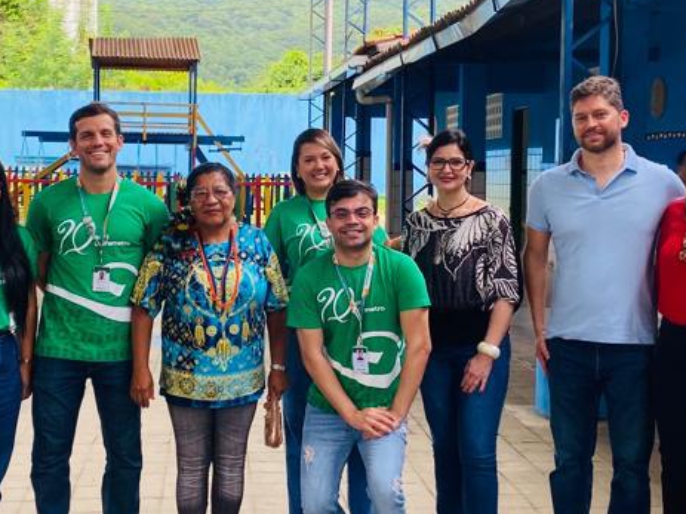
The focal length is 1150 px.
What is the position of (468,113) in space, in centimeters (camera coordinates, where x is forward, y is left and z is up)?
(1279, -139, 159)

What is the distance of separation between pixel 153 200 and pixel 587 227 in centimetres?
151

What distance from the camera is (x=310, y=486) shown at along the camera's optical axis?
13.2 feet

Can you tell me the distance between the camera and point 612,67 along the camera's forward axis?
7.05 metres

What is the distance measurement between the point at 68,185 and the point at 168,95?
29.9m

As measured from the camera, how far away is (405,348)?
3.91 m

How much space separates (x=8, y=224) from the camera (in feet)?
12.5

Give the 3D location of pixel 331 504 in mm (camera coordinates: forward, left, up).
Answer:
(4031, 43, -856)

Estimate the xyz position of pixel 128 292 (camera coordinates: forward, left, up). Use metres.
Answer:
(3.91, 0.73, -0.12)

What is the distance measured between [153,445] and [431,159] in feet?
10.0

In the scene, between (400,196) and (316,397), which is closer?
(316,397)

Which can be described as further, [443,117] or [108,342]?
[443,117]

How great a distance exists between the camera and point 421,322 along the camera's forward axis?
12.6 feet

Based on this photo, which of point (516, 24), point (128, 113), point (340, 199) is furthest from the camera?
point (128, 113)

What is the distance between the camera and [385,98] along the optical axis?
54.7 ft

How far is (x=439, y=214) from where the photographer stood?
4135mm

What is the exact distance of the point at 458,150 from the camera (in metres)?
4.08

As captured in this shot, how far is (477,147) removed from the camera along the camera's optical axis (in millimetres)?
13403

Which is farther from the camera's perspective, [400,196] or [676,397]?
[400,196]

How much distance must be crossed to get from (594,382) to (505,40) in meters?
8.26

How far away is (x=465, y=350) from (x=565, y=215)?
0.59 metres

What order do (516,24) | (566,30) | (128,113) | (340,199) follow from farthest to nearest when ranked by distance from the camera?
1. (128,113)
2. (516,24)
3. (566,30)
4. (340,199)

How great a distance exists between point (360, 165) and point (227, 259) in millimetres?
15272
